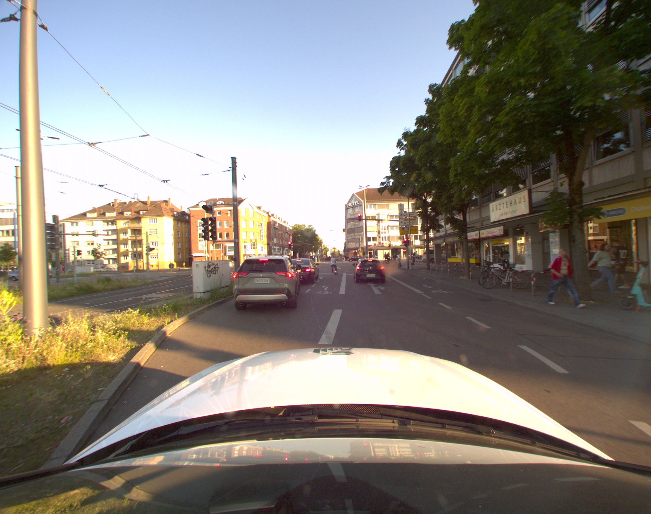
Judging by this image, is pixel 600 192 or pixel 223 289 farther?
pixel 600 192

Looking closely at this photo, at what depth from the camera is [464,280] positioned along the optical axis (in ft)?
42.7

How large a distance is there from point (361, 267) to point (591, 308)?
9.23 metres

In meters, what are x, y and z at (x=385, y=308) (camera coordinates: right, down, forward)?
(1.69, 1.58, 7.38)

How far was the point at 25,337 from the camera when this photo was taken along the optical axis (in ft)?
13.5

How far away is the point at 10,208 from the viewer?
7378cm

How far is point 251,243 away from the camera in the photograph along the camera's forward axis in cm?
6963

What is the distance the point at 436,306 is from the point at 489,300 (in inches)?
90.6

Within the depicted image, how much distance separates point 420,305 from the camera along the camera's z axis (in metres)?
7.65

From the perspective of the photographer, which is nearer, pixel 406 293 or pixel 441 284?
pixel 406 293

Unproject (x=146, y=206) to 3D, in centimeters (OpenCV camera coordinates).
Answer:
(-5704, -1516, 7570)

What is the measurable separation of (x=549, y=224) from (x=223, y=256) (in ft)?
238

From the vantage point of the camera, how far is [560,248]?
22.5 feet

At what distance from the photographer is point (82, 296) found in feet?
41.2

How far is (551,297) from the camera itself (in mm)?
7141

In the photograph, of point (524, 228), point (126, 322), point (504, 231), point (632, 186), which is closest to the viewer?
point (126, 322)

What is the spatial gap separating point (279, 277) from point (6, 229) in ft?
366

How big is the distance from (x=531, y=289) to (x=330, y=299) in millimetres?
7857

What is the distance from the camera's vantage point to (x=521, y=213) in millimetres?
13047

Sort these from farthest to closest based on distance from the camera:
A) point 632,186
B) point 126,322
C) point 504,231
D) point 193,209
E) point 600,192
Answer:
1. point 193,209
2. point 504,231
3. point 600,192
4. point 632,186
5. point 126,322

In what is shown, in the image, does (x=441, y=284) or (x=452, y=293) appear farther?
(x=441, y=284)

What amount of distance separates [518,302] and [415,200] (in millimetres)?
14910

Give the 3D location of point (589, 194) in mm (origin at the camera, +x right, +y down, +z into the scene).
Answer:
(11920, -2758, 11181)
